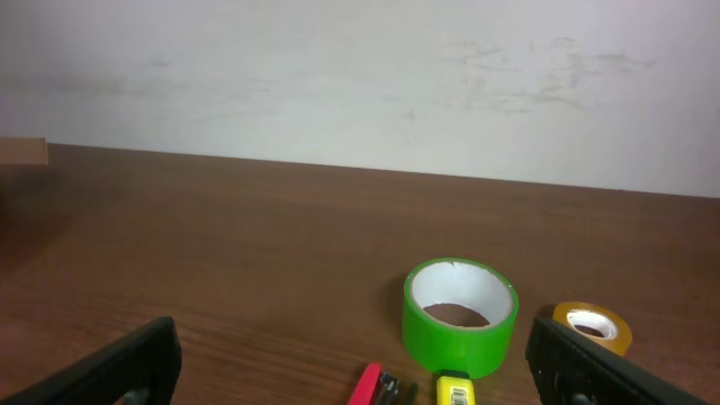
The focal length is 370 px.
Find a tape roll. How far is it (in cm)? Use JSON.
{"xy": [451, 280], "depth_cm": 33.2}
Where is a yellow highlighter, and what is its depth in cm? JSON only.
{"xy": [451, 384], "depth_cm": 25.8}
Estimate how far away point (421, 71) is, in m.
0.55
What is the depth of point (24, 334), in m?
0.33
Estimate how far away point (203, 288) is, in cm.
37.6
